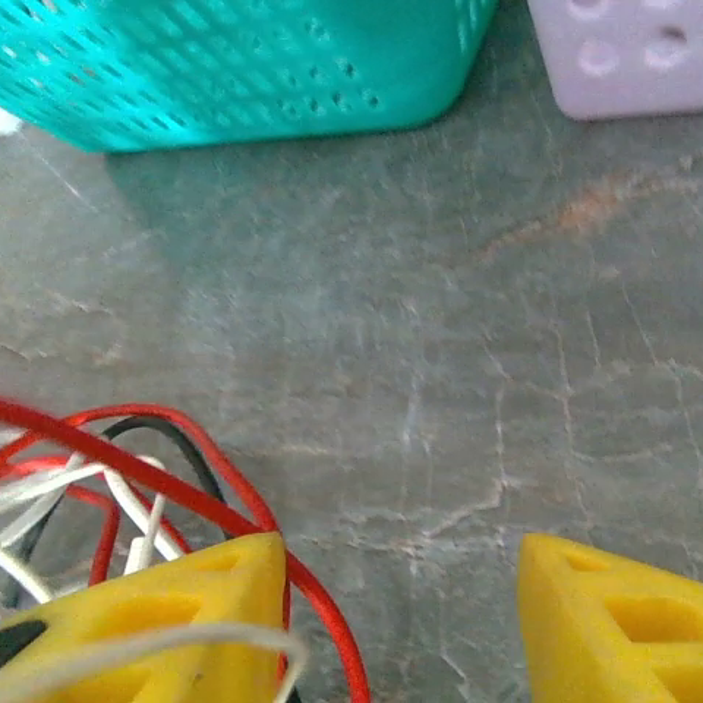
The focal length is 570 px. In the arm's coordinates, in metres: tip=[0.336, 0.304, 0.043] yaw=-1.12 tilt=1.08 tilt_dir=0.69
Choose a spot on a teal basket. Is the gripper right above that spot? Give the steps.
Teal basket: at (109, 73)
Where the gripper would land: (451, 587)
Gap right in the image ≈ -0.088 m
Gap up in the image ≈ 0.153 m
Image right, in the arm's axes = (cos(yaw), sin(yaw)) = (cos(-1.12), sin(-1.12)) = (0.436, -0.900)
Image up, in the arm's axes = (-sin(yaw), cos(yaw)) = (0.900, 0.436)
Move = gap right × image right + gap up × image up = -0.088 × (0.436, -0.900) + 0.153 × (0.900, 0.436) = (0.099, 0.146) m
Goal = tip + move = (0.336, 0.304) + (0.099, 0.146) = (0.435, 0.450) m
Length of the move = √(0.099² + 0.146²) = 0.176 m
Lined up (within 0.02 m)? 0.176 ≥ 0.02, so no
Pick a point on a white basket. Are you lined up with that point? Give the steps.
White basket: at (623, 57)
Where the gripper would land: (451, 587)
Gap right in the image ≈ 0.057 m
Gap up in the image ≈ 0.106 m
Image right, in the arm's axes = (cos(yaw), sin(yaw)) = (cos(-1.12), sin(-1.12)) = (0.436, -0.900)
Image up, in the arm's axes = (-sin(yaw), cos(yaw)) = (0.900, 0.436)
Move = gap right × image right + gap up × image up = 0.057 × (0.436, -0.900) + 0.106 × (0.900, 0.436) = (0.120, -0.005) m
Goal = tip + move = (0.336, 0.304) + (0.120, -0.005) = (0.456, 0.299) m
Length of the move = √(0.120² + (-0.005)²) = 0.120 m
Lined up (within 0.02 m)? 0.120 ≥ 0.02, so no
